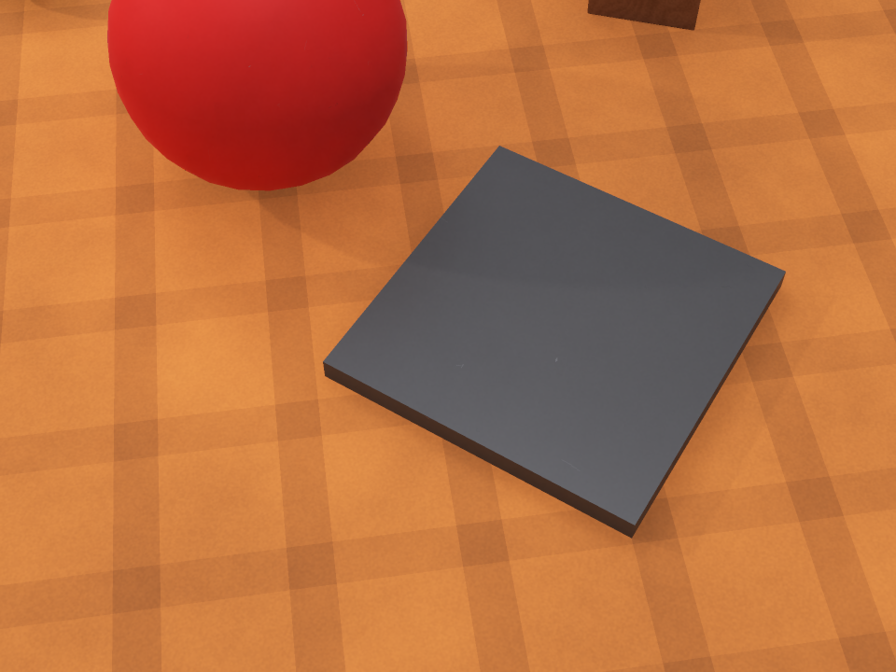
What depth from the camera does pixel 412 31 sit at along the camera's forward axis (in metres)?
0.385

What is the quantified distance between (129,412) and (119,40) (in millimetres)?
88

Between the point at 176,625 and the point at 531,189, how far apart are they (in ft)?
0.468

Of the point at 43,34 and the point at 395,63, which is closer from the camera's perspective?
the point at 395,63

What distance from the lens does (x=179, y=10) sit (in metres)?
0.297

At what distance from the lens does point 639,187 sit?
1.142ft

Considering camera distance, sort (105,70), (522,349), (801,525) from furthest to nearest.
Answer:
(105,70), (522,349), (801,525)

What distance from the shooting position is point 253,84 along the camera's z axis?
298 mm

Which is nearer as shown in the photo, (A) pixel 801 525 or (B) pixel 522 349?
(A) pixel 801 525

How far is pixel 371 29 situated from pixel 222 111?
0.132 ft

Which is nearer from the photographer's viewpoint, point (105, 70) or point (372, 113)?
point (372, 113)

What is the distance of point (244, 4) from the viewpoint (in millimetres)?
295

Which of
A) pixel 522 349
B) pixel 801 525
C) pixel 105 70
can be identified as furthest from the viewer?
pixel 105 70

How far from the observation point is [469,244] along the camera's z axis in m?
0.329

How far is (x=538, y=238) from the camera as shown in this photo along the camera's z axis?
0.330 metres

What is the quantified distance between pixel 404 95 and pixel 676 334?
0.364 feet

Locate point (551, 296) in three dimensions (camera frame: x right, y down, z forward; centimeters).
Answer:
(2.5, -1.0, 31.9)

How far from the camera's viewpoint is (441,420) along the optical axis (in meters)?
0.298

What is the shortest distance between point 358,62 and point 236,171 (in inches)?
1.59

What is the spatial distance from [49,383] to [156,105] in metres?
0.071

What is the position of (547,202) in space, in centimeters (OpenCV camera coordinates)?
(2.6, -3.5, 33.7)

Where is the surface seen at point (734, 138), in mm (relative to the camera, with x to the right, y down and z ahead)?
(79, -54, 358)

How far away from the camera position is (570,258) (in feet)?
1.070
